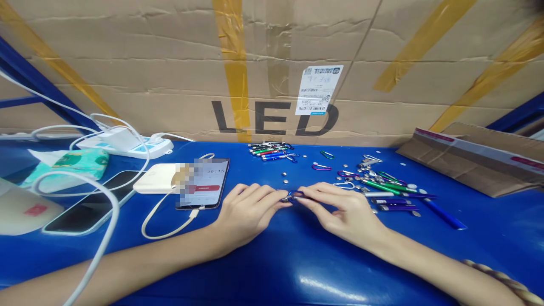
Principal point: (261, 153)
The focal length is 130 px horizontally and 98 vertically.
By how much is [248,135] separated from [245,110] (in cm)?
10.2

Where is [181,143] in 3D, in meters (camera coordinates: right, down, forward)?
(-0.268, -0.043, 0.449)

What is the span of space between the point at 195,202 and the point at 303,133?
34.9cm

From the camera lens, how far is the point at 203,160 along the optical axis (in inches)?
13.17

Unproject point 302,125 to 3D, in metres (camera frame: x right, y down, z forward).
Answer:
(0.115, -0.106, 0.378)

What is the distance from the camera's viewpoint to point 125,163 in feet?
1.214

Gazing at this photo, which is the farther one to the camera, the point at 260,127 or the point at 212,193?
the point at 260,127

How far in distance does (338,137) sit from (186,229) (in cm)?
45.6

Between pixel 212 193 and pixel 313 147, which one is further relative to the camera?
pixel 313 147

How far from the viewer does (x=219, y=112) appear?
36.5cm

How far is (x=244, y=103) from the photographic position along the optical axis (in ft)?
1.109

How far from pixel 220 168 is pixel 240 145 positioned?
140mm

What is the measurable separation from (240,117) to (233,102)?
53 mm

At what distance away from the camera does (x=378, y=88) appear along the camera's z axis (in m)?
0.288

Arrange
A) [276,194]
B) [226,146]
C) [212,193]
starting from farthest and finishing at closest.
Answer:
[226,146]
[212,193]
[276,194]

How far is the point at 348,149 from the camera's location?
1.361 ft

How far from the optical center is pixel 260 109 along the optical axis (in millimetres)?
349

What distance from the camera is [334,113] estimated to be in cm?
34.4

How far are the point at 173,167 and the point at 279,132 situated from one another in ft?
0.966

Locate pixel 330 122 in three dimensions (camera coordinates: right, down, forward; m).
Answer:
(0.188, -0.113, 0.365)

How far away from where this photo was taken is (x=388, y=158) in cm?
37.5

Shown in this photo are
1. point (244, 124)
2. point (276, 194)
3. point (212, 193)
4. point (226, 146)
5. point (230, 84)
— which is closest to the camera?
point (276, 194)
